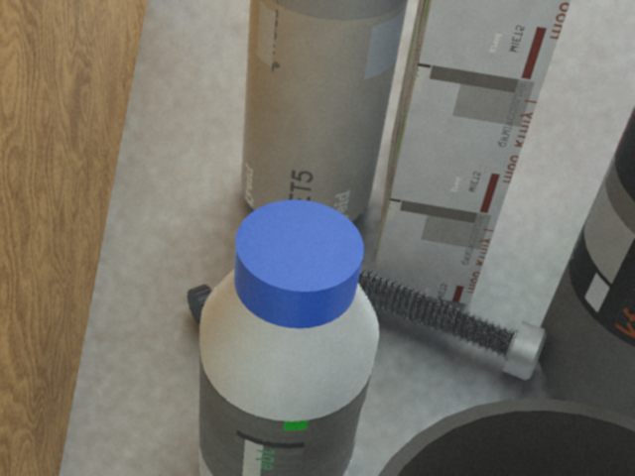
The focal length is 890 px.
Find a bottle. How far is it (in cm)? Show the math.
Location: (286, 347)
Opposite edges: (200, 337), (378, 339)
Size in the image = √((378 − 200)² + (339 − 337)²) = 178 px
True size ≈ 4.5 cm
Depth = focal length × true size ÷ size in the image = 890 × 4.5 ÷ 178 = 22.5 cm
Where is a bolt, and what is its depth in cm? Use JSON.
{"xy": [456, 323], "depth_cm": 30.6}
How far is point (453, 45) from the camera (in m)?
0.26
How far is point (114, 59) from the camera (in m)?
0.35
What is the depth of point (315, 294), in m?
0.20
